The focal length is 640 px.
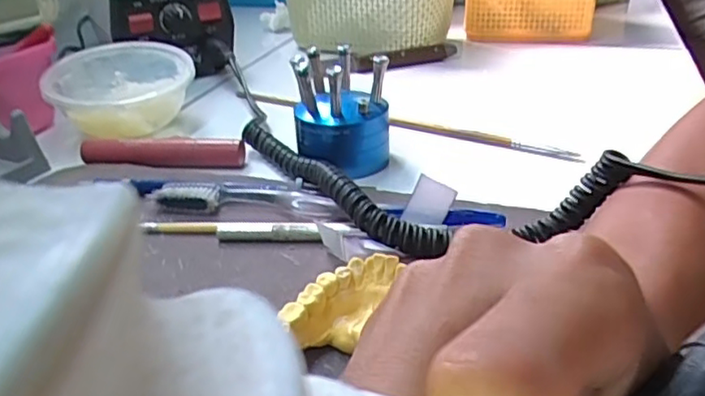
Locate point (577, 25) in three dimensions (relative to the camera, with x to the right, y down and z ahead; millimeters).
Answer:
(222, -170, 626)

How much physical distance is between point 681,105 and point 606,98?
3.41 inches

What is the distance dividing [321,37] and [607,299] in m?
0.55

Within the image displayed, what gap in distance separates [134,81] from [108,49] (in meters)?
0.07

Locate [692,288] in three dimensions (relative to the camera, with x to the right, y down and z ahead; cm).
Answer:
(11.3, 3.0, 21.0)

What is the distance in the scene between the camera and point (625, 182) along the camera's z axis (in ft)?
0.89

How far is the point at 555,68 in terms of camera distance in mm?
612

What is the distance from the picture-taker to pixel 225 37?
0.57 metres

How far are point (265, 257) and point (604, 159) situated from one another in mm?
162

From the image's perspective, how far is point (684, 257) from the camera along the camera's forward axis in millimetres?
217

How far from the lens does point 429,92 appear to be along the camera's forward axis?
606 mm

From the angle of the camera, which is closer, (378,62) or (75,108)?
(378,62)

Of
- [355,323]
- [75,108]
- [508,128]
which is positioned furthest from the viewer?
[508,128]

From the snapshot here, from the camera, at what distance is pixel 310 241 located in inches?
12.41

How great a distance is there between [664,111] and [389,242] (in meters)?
0.50

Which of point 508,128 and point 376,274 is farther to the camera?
point 508,128

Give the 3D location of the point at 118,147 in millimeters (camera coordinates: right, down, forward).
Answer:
(-150, -33, 409)

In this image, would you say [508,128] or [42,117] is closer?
[42,117]

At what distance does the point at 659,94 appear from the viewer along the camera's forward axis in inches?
25.67

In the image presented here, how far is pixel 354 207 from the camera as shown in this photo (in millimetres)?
313

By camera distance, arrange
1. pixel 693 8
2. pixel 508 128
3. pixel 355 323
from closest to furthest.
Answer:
pixel 355 323, pixel 508 128, pixel 693 8

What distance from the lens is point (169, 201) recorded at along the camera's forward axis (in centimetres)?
34.8

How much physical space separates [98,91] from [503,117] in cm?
40.1
